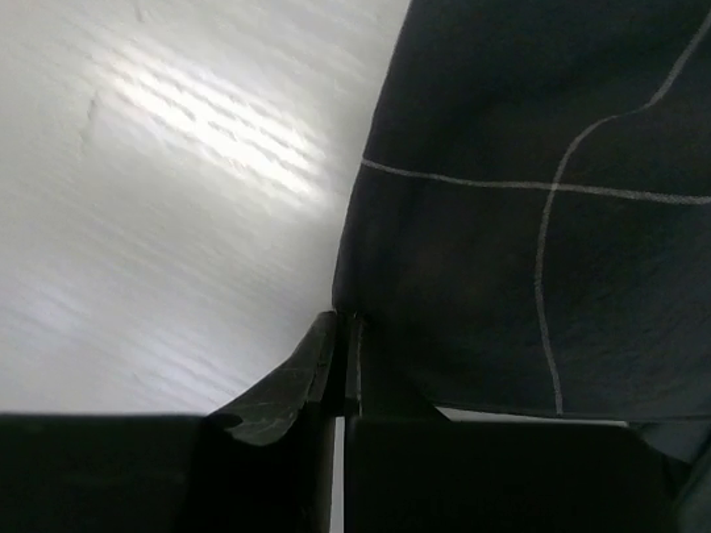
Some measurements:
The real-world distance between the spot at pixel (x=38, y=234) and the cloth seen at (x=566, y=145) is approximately 143 millimeters.
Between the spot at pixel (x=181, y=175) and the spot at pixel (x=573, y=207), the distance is 102 millimeters.
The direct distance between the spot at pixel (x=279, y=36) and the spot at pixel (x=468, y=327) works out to 89 millimeters.
